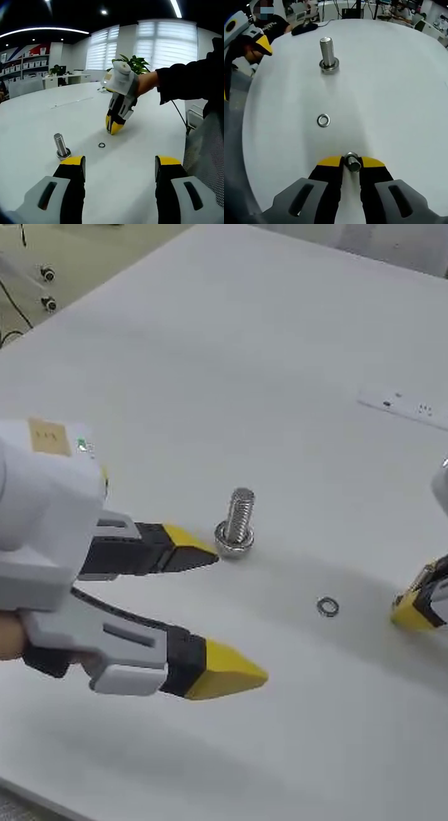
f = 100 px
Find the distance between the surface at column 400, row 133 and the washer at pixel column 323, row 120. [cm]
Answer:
11.6 cm
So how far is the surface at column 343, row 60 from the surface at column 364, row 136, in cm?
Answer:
15.3 cm
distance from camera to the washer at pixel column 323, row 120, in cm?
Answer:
14.3 cm
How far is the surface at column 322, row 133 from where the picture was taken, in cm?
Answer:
13.6 cm
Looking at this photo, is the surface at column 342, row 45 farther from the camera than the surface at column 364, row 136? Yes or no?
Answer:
Yes
